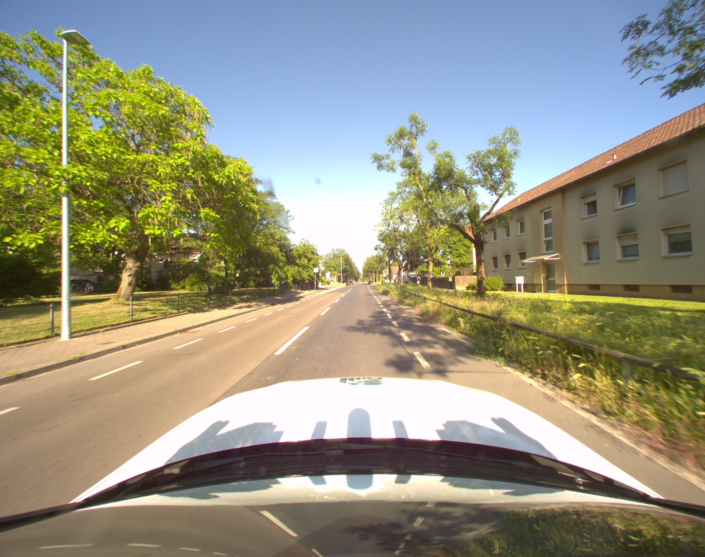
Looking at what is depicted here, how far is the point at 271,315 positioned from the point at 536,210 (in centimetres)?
2030

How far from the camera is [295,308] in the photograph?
1393cm

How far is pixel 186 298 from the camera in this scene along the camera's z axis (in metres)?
16.2

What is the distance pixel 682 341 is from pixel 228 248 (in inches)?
565

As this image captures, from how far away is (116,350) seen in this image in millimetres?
6156

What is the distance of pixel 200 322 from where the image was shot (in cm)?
1001

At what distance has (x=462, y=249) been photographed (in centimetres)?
4027

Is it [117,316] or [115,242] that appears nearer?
[115,242]

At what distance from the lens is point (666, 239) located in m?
12.4

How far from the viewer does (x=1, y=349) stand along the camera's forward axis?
5.91 meters

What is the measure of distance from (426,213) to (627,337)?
30.8 ft

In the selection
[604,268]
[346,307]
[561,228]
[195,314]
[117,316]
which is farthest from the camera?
[561,228]

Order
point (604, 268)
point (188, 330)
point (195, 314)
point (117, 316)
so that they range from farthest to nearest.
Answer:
point (604, 268) > point (195, 314) > point (117, 316) > point (188, 330)

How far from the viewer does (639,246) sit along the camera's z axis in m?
13.3

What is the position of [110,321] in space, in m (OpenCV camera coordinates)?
(-8.59, 1.53, 9.19)

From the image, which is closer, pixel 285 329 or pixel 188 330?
pixel 285 329

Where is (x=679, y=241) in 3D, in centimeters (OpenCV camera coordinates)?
(1602, -173, 1311)

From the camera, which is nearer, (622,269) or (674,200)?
(674,200)

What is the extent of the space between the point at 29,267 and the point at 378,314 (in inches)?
794

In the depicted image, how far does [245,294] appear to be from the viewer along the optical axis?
2281 centimetres

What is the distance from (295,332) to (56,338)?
6272 millimetres

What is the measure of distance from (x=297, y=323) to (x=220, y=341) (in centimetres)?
277

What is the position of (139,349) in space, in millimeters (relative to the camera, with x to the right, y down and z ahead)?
(-5103, 1672, 6186)
